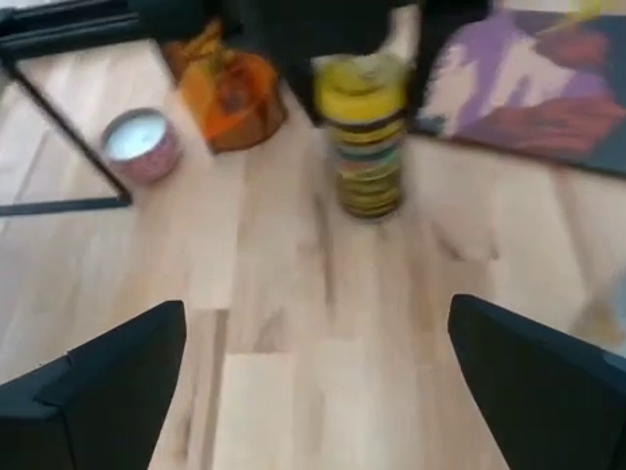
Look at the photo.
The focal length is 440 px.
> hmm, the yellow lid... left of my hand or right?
right
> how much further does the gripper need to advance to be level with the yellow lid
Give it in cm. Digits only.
14
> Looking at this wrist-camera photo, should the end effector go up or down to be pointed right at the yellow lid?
up
